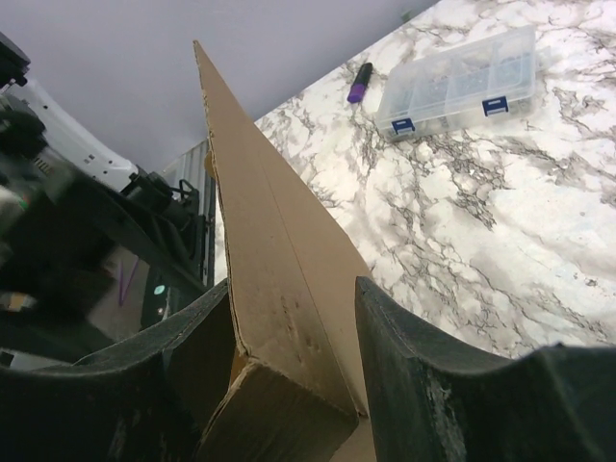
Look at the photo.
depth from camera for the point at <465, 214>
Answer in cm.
42.7 cm
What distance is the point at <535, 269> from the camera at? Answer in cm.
35.1 cm
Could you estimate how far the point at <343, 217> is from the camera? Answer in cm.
52.6 cm
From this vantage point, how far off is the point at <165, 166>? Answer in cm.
96.6 cm
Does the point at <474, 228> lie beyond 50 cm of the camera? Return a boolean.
false
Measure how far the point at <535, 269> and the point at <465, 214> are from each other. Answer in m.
0.101 m
